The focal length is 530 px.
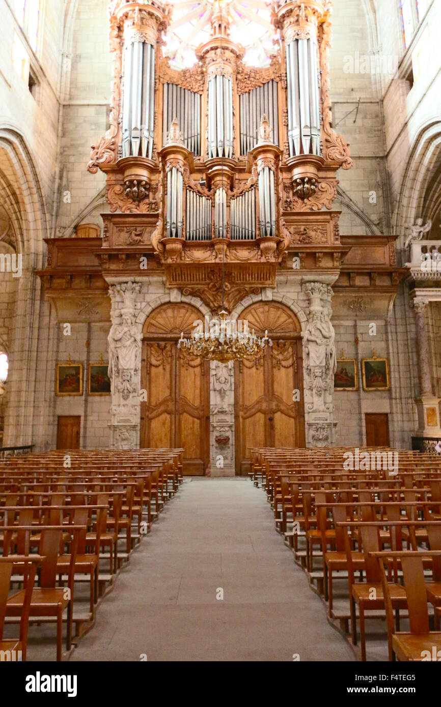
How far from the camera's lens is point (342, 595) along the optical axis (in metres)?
4.42

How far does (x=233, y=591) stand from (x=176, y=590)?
0.50m

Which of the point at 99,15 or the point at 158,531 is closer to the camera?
the point at 158,531

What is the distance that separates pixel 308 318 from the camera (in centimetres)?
1455

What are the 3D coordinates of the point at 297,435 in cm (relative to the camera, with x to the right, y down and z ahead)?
(210, 223, 1434)

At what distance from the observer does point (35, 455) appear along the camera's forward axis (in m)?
10.7

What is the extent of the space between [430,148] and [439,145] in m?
0.33

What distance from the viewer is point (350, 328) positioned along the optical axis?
52.5 feet

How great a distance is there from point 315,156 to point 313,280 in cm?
350

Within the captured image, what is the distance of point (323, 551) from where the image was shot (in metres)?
4.34

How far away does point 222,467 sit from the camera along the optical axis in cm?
1387

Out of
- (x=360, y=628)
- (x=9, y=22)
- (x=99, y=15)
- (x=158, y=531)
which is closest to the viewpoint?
(x=360, y=628)

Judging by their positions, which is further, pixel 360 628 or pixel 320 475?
pixel 320 475

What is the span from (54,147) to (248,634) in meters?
17.3

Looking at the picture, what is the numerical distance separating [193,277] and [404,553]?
39.8ft

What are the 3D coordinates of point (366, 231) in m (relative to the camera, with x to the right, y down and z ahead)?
(4.81, -4.00, 17.33)

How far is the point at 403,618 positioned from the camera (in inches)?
158

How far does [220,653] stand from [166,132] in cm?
1514

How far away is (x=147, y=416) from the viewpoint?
1441 cm

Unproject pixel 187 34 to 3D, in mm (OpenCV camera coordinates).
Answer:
(-1182, -11483, 19000)

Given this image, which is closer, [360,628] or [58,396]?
[360,628]

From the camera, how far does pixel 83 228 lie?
1656cm

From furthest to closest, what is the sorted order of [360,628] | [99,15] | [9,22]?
1. [99,15]
2. [9,22]
3. [360,628]
